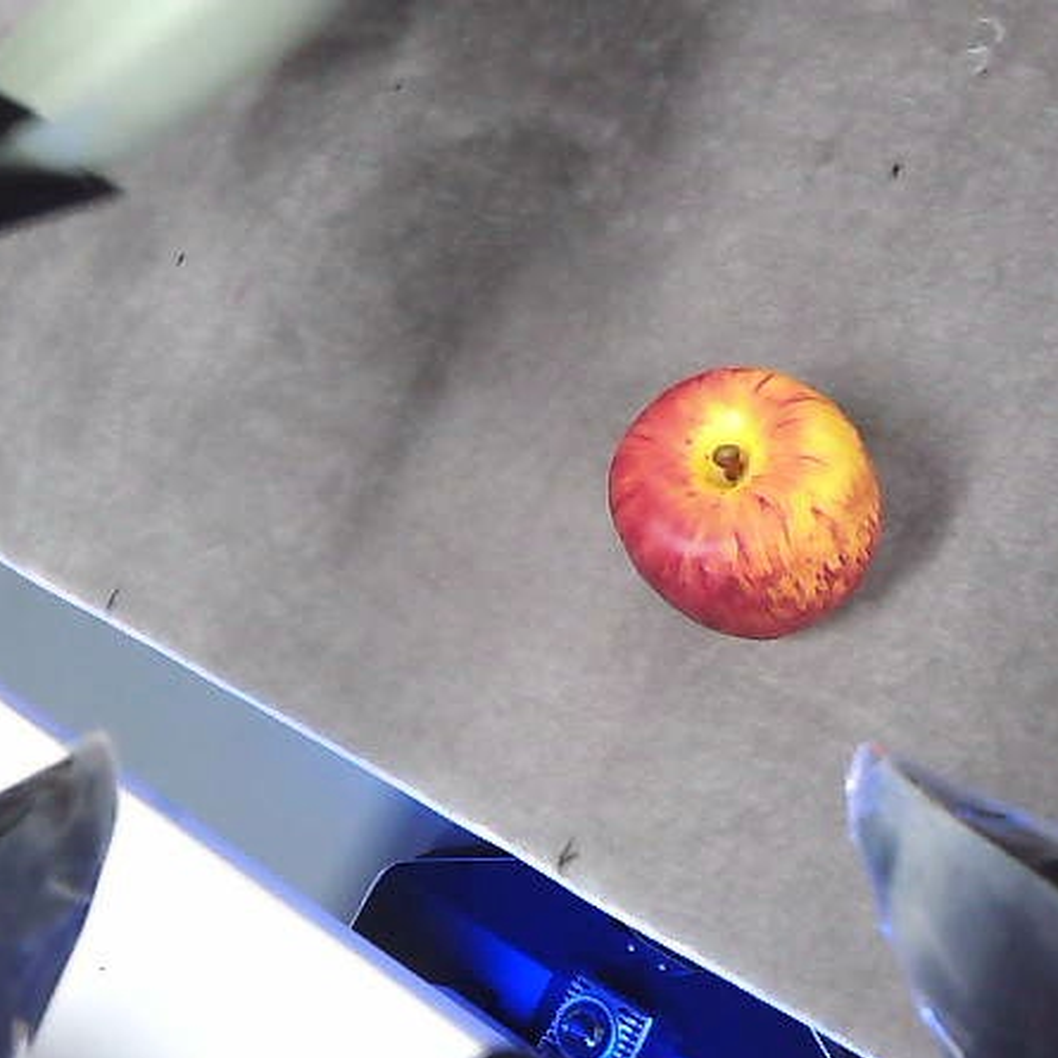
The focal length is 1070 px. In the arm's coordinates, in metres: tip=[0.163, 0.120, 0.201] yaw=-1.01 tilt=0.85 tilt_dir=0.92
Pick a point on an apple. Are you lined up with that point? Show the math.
Apple: pixel (747, 500)
Spot straight below the gripper: (739, 920)
Error right in the picture ≈ 0.021 m
Error up in the picture ≈ 0.094 m
Picture right, in the arm's axes = (cos(yaw), sin(yaw)) = (cos(-1.01), sin(-1.01)) = (0.532, -0.847)
Picture up, in the arm's axes = (-sin(yaw), cos(yaw)) = (0.847, 0.532)
Move = error right * picture right + error up * picture up = 0.021 * (0.532, -0.847) + 0.094 * (0.847, 0.532) = (0.091, 0.032) m
Goal = tip + move = (0.163, 0.120) + (0.091, 0.032) = (0.254, 0.152) m
Length of the move = sqrt(0.091^2 + 0.032^2) = 0.096 m
Lined up (within 0.02 m)? 0.096 >= 0.02, so no
